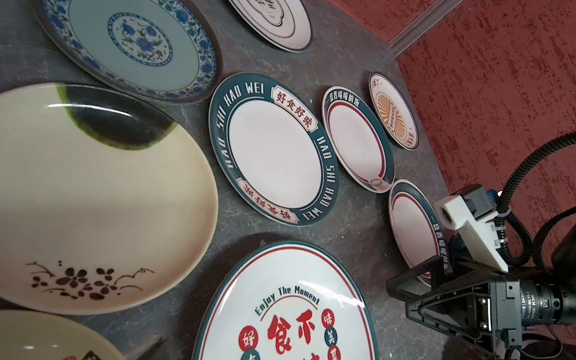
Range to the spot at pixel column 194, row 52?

31.3 cm

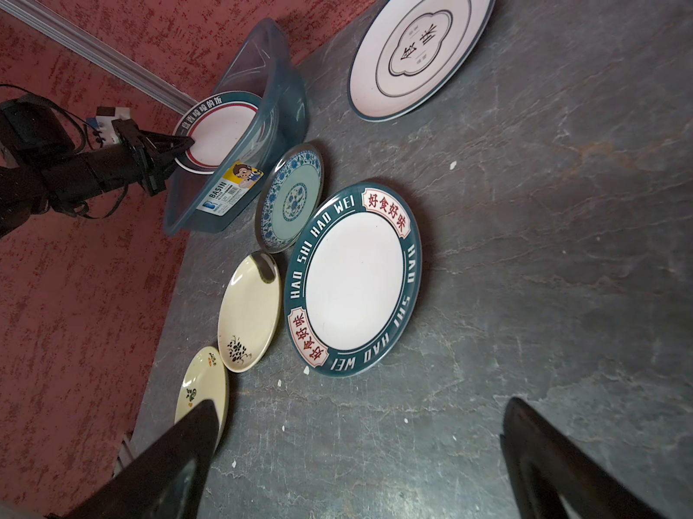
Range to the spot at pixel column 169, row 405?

53.8 cm

